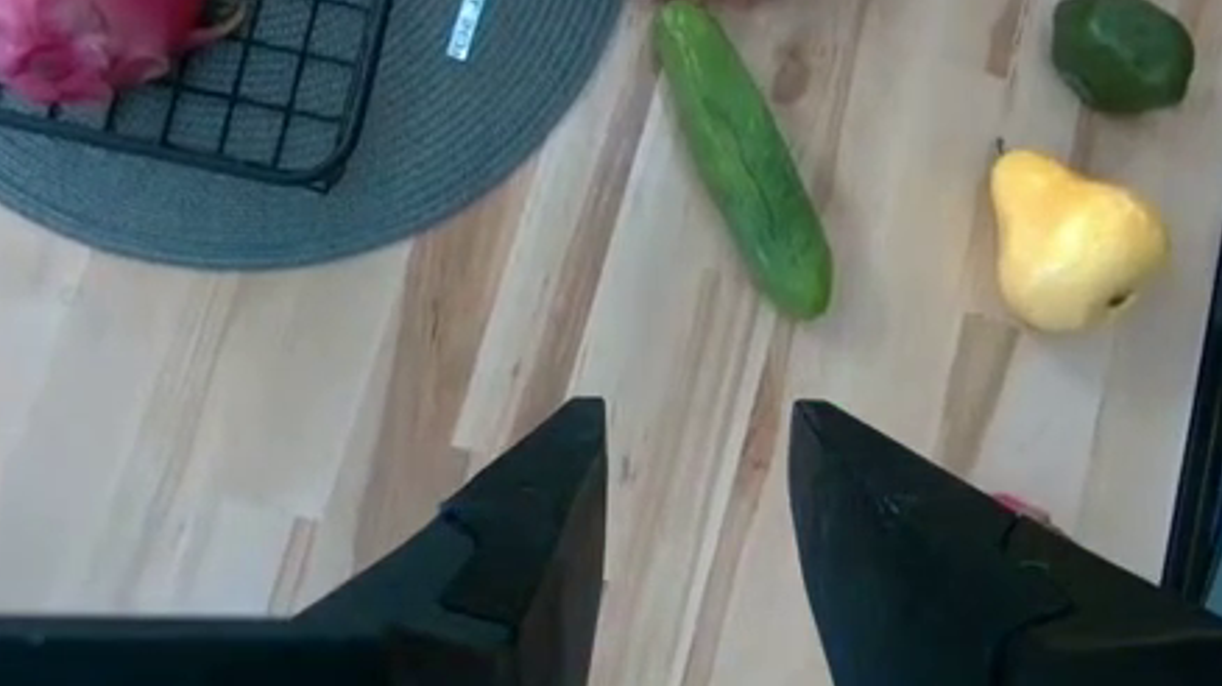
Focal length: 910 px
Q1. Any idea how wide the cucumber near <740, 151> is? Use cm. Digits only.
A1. 4.0

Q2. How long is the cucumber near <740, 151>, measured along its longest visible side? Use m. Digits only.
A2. 0.163

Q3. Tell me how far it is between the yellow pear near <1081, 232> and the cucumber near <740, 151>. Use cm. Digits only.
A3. 15.3

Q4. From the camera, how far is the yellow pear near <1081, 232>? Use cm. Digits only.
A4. 39.5

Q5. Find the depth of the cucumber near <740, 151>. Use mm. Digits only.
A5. 409

